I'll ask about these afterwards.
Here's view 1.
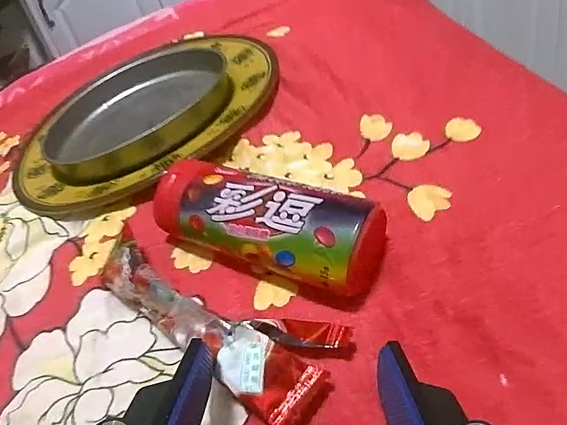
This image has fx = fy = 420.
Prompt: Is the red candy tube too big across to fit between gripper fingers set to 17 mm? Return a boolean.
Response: true

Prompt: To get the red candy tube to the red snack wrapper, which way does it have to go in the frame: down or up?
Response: down

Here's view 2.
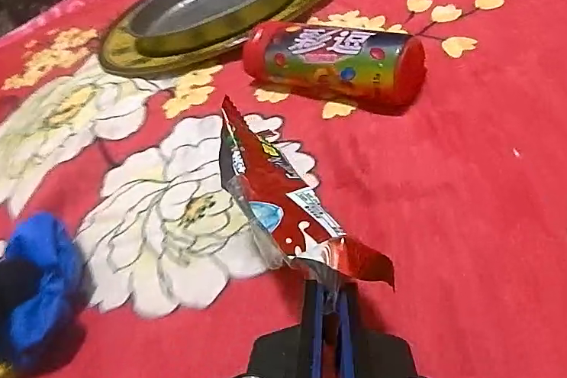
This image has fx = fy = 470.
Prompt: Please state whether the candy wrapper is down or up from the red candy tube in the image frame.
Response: down

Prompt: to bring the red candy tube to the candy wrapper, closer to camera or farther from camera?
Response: closer

